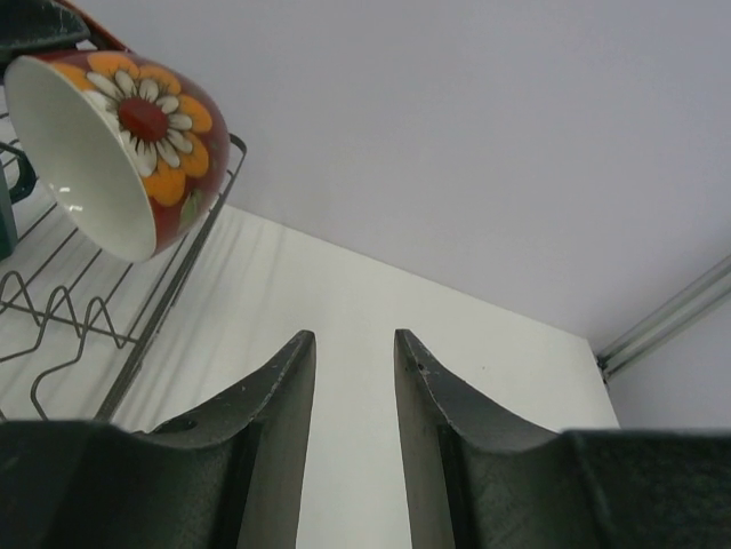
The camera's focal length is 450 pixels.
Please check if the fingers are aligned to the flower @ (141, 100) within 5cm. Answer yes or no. No.
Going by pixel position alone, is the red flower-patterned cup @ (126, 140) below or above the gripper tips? Above.
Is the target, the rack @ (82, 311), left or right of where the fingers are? Left.
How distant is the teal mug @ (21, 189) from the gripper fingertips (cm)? 42.2cm.
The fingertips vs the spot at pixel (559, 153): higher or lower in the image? Lower.
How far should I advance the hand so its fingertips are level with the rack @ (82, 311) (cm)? 14.9cm.
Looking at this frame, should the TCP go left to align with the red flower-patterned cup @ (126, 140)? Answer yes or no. Yes.
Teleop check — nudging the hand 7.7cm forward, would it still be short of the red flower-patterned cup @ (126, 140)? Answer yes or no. Yes.
